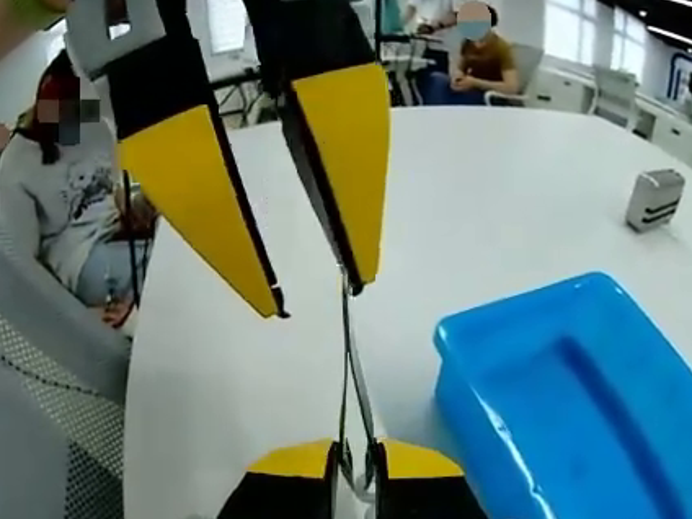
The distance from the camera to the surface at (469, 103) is 164 centimetres.
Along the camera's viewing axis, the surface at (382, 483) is 7 centimetres out.
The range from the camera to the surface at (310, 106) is 6 centimetres.
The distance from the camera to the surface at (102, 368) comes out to 18 centimetres.
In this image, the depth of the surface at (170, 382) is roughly 18 centimetres.
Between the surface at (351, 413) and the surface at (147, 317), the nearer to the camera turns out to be the surface at (351, 413).
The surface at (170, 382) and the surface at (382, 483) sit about 16 centimetres from each other.
